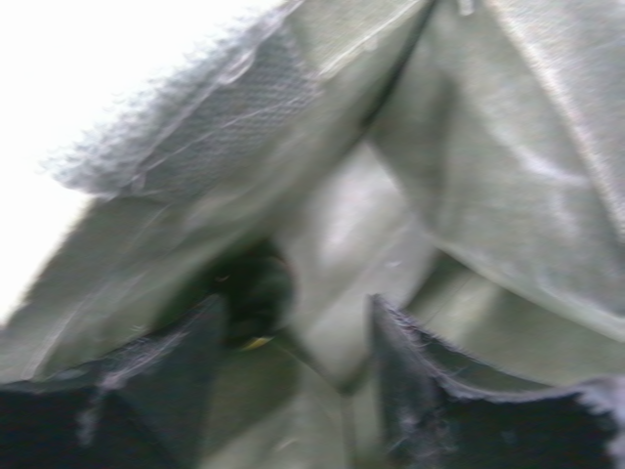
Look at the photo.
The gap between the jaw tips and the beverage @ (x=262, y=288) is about 135 mm.
